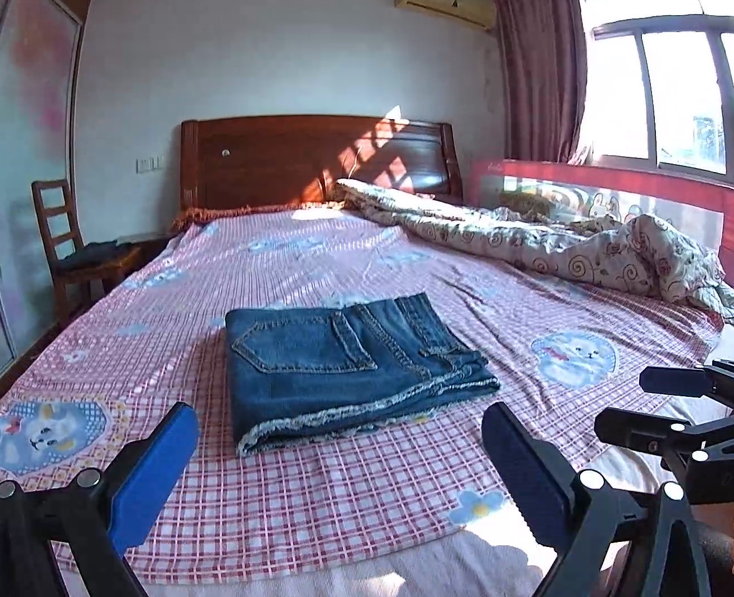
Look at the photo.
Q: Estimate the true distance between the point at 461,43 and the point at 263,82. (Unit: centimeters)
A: About 155.6 centimeters, straight-line.
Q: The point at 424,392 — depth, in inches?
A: The point at 424,392 sits about 12.1 inches away.
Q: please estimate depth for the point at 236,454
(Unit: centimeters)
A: That's 23.5 centimeters.
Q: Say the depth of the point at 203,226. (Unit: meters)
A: Close to 1.389 meters.
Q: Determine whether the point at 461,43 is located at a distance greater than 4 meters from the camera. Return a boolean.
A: false
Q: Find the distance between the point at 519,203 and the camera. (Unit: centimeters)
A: Roughly 177.3 centimeters from the viewpoint.
